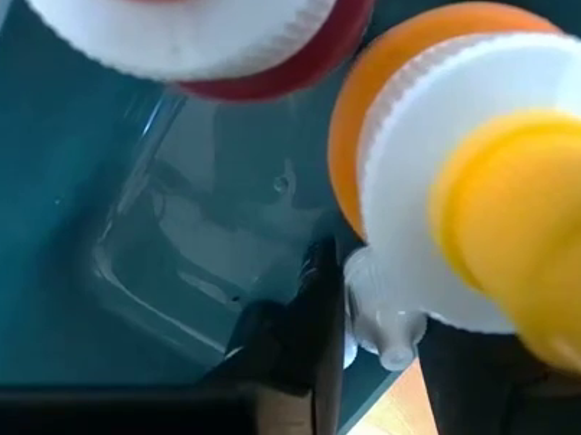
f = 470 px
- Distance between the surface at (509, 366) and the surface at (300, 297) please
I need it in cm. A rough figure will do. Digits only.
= 4
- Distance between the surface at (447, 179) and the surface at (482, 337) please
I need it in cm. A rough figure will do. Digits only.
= 4
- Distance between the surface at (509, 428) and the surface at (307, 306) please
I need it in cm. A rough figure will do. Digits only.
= 4
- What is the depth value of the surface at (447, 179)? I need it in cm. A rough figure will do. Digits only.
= 4
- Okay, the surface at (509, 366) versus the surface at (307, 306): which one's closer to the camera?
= surface at (509, 366)
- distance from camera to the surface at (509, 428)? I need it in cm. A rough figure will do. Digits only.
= 6
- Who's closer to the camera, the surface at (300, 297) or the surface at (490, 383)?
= surface at (490, 383)
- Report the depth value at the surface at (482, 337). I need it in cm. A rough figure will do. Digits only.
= 7
